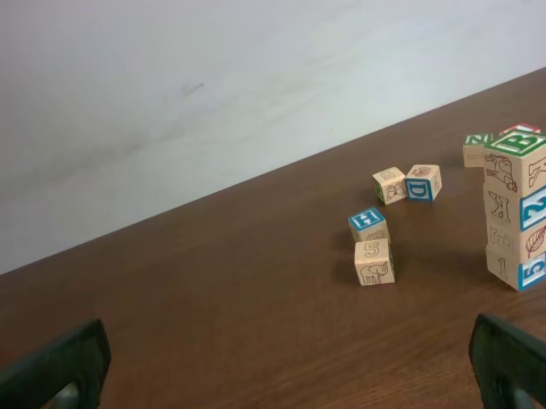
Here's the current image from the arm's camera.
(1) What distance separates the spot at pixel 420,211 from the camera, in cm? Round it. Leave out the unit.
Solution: 40
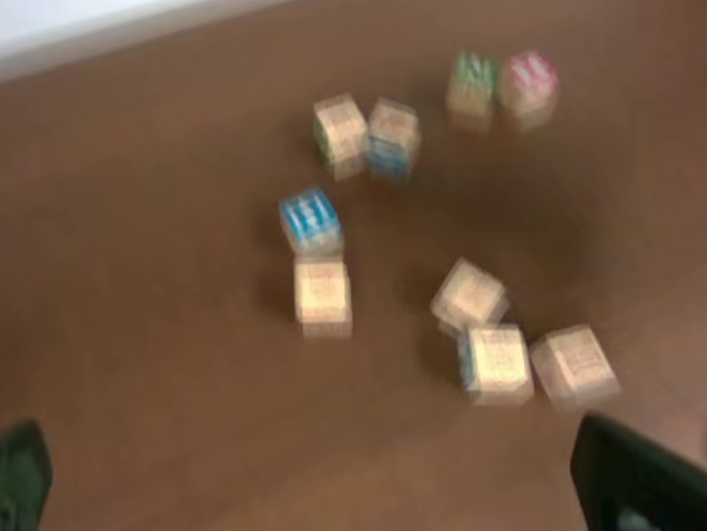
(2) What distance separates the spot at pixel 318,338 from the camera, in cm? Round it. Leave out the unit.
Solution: 35
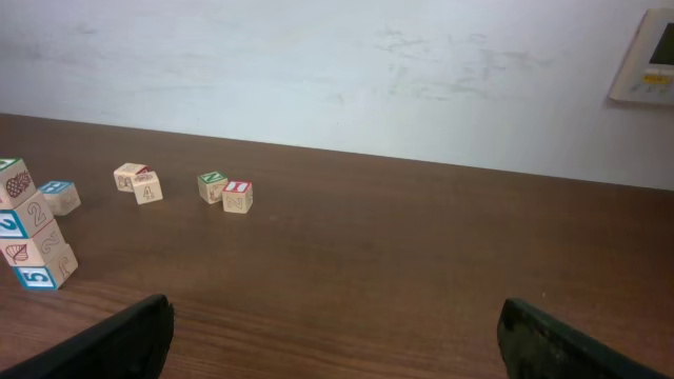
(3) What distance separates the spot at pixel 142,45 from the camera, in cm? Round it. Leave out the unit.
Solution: 59
